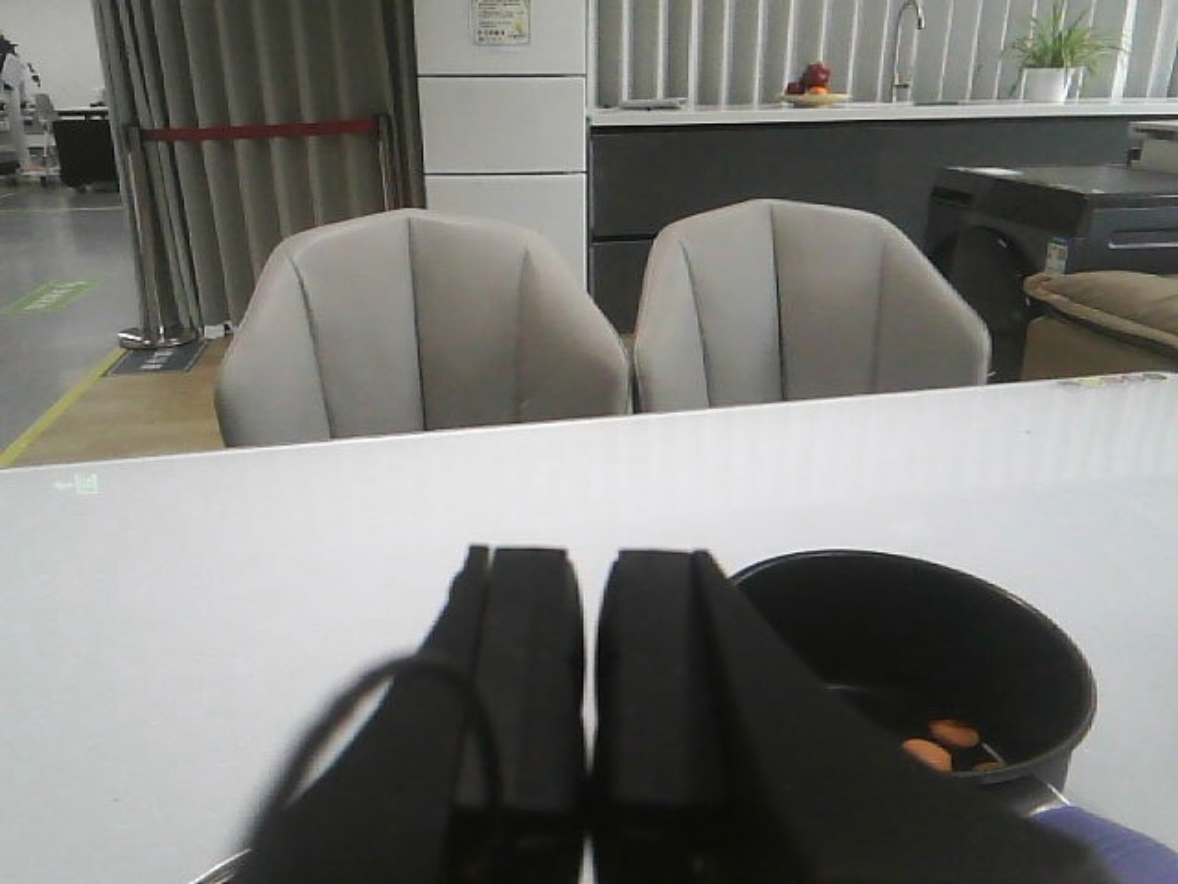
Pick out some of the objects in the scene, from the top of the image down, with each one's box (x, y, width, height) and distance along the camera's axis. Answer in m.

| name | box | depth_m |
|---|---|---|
| beige upholstered chair | [635, 201, 355, 210] | 1.192 |
| beige upholstered chair | [215, 210, 414, 236] | 1.096 |
| brown cushion | [1023, 271, 155, 81] | 1.539 |
| black round bowl | [733, 551, 362, 237] | 0.486 |
| orange object | [930, 718, 49, 32] | 0.467 |
| orange object | [902, 739, 50, 33] | 0.451 |

